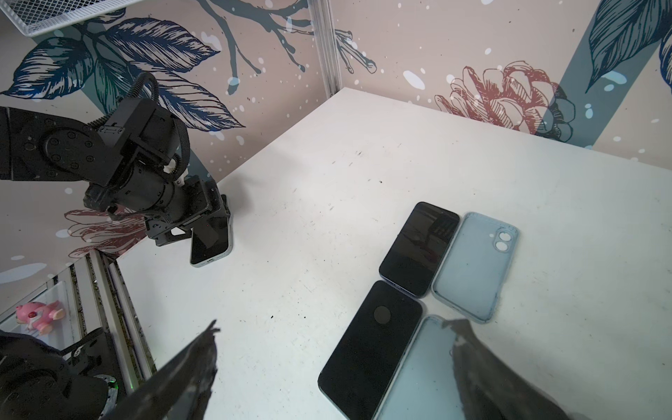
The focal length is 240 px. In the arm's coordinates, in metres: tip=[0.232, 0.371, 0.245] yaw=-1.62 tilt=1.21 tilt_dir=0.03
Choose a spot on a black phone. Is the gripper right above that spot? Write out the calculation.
Black phone: at (371, 345)
Going straight down, the gripper lands at: (373, 400)
Offset right in the picture ≈ 0.004 m
Offset up in the picture ≈ 0.050 m
Picture right, in the arm's axes = (cos(yaw), sin(yaw)) = (cos(-1.62), sin(-1.62)) = (-0.049, -0.999)
Picture up, in the arm's axes = (-sin(yaw), cos(yaw)) = (0.999, -0.049)
Move = offset right · picture right + offset up · picture up = 0.004 · (-0.049, -0.999) + 0.050 · (0.999, -0.049) = (0.050, -0.006) m
Goal = tip + move = (0.232, 0.371) + (0.050, -0.006) = (0.282, 0.365) m
Distance to move = √(0.050² + (-0.006)²) = 0.050 m
Lined up (within 0.02 m)? 0.050 ≥ 0.02, so no
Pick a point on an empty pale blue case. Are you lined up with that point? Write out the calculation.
Empty pale blue case: at (422, 366)
Going straight down, the gripper lands at: (373, 400)
Offset right in the picture ≈ 0.060 m
Offset up in the picture ≈ 0.028 m
Picture right, in the arm's axes = (cos(yaw), sin(yaw)) = (cos(-1.62), sin(-1.62)) = (-0.049, -0.999)
Picture up, in the arm's axes = (-sin(yaw), cos(yaw)) = (0.999, -0.049)
Move = offset right · picture right + offset up · picture up = 0.060 · (-0.049, -0.999) + 0.028 · (0.999, -0.049) = (0.025, -0.061) m
Goal = tip + move = (0.232, 0.371) + (0.025, -0.061) = (0.257, 0.310) m
Distance to move = √(0.025² + (-0.061)²) = 0.066 m
Lined up (within 0.02 m)? 0.066 ≥ 0.02, so no
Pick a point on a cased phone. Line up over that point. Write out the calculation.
Cased phone: at (211, 247)
Going straight down, the gripper lands at: (373, 400)
Offset right in the picture ≈ -0.270 m
Offset up in the picture ≈ 0.214 m
Picture right, in the arm's axes = (cos(yaw), sin(yaw)) = (cos(-1.62), sin(-1.62)) = (-0.049, -0.999)
Picture up, in the arm's axes = (-sin(yaw), cos(yaw)) = (0.999, -0.049)
Move = offset right · picture right + offset up · picture up = -0.270 · (-0.049, -0.999) + 0.214 · (0.999, -0.049) = (0.227, 0.259) m
Goal = tip + move = (0.232, 0.371) + (0.227, 0.259) = (0.459, 0.630) m
Distance to move = √(0.227² + 0.259²) = 0.344 m
Lined up before moving (within 0.02 m)? 0.344 ≥ 0.02, so no
